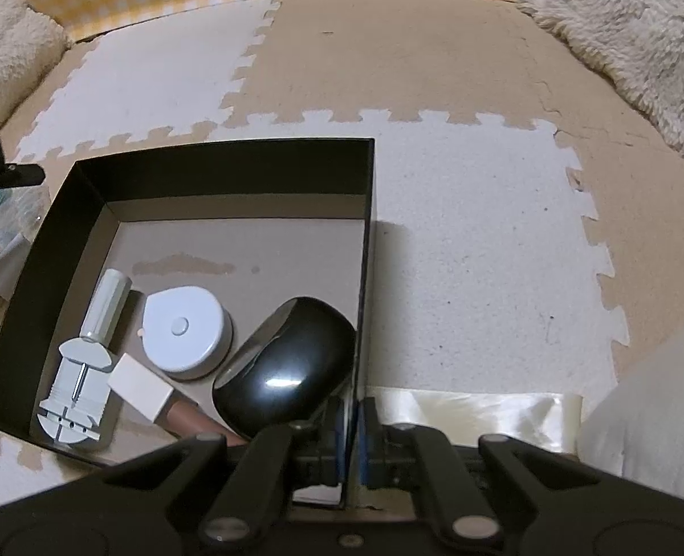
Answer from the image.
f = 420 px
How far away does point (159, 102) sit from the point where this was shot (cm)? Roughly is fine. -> Approx. 37 centimetres.
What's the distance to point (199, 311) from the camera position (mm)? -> Approx. 226 millimetres.
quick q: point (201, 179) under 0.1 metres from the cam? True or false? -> False.
